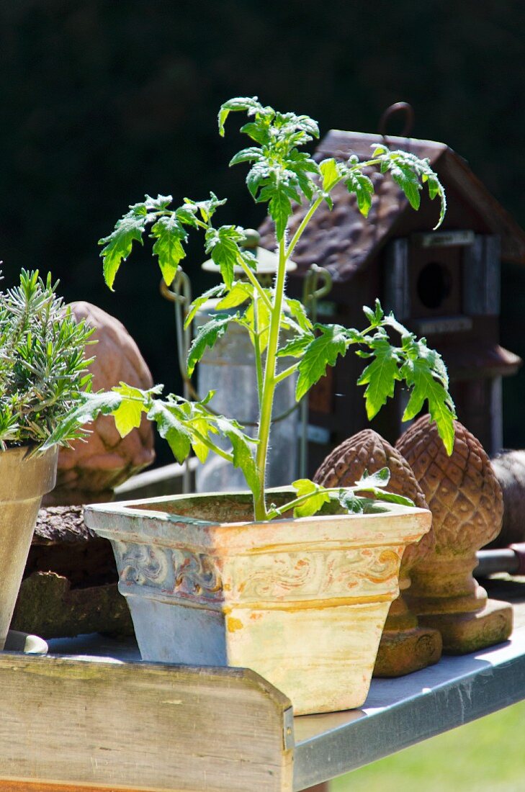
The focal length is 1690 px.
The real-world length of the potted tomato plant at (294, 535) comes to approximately 32 cm.
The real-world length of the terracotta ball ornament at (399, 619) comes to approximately 15 cm.
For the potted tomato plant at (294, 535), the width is 22 cm.
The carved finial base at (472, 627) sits 104 cm from the camera.
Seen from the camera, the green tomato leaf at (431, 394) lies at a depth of 91 cm.
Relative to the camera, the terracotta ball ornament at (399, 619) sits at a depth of 100 cm.
